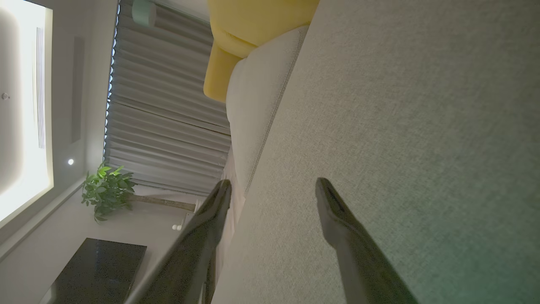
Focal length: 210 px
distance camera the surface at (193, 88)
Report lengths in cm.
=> It's 334.9 centimetres away.
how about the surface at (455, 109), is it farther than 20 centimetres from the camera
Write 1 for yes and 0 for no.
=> 0
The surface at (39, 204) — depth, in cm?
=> I'd say 259.7 centimetres.
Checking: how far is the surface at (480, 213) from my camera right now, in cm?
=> Around 9.4 centimetres.
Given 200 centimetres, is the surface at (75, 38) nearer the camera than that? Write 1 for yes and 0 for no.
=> 0
